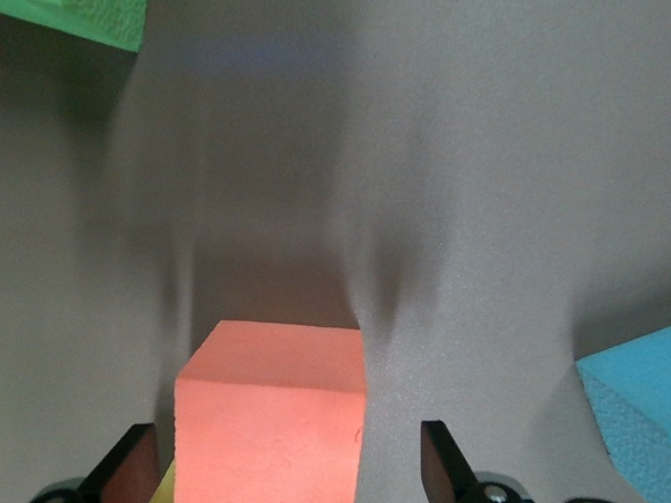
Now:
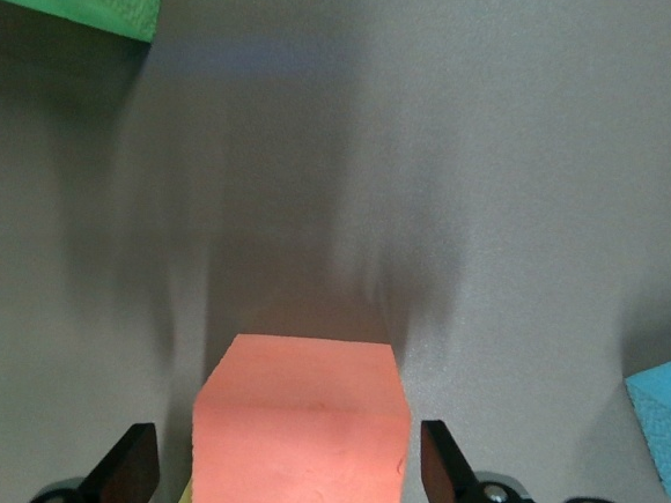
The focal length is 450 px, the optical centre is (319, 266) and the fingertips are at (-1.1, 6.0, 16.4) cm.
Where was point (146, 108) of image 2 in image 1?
[135, 111]
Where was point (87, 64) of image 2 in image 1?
[81, 71]
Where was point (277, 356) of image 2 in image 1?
[254, 340]
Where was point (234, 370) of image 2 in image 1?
[214, 351]
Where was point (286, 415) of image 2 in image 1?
[257, 390]
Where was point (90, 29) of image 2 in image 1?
[82, 40]
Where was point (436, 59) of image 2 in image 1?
[415, 56]
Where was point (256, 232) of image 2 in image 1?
[239, 225]
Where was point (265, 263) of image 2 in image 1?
[247, 254]
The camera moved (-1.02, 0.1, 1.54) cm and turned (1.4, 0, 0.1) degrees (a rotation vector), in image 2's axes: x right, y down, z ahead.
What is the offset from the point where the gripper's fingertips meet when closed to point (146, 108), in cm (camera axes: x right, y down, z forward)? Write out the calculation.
Match in image 1: (135, 111)
Lens distortion: small
Without the rotation = (135, 111) rotated by (-1.4, 0, -0.1) degrees = (136, 124)
Parallax in y = 124 - 108 = 16 px
Pixels from centre = 124 - 266 = -142 px
Depth = (focal length * move down - pixels from centre * move ahead) / parallax = (450 * 0.1 - (-142) * 1.54) / 16 = (45 - (-218.68)) / 16 = 263.68 / 16 = 16.5 cm
Right of the camera = (x - centre x) * depth / focal length = (146 - 319) * 16.5 / 450 = -6.3 cm
Down from the camera = (y - centre y) * depth / focal length = (108 - 266) * 16.5 / 450 = -5.8 cm
From the fingertips = (right, down, depth) - fingertips = (-6.3, -5.8, 16.5) - (-1.1, 6.0, 16.4) = (-5.2, -11.8, 0.1) cm
Between the fingers? no
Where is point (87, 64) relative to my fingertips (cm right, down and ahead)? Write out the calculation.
Match in image 1: (81, 71)
Lens distortion: small
Without the rotation = (81, 71) rotated by (-1.4, 0, -0.1) degrees = (83, 84)
Parallax in y = 84 - 64 = 20 px
Pixels from centre = 84 - 266 = -182 px
Depth = (focal length * move down - pixels from centre * move ahead) / parallax = (450 * 0.1 - (-182) * 1.54) / 20 = (45 - (-280.28)) / 20 = 325.28 / 20 = 16.3 cm
Right of the camera: about -8.6 cm
Down from the camera: about -7.4 cm
From the fingertips = (right, down, depth) - fingertips = (-8.6, -7.4, 16.3) - (-1.1, 6.0, 16.4) = (-7.5, -13.4, -0.1) cm
Between the fingers? no
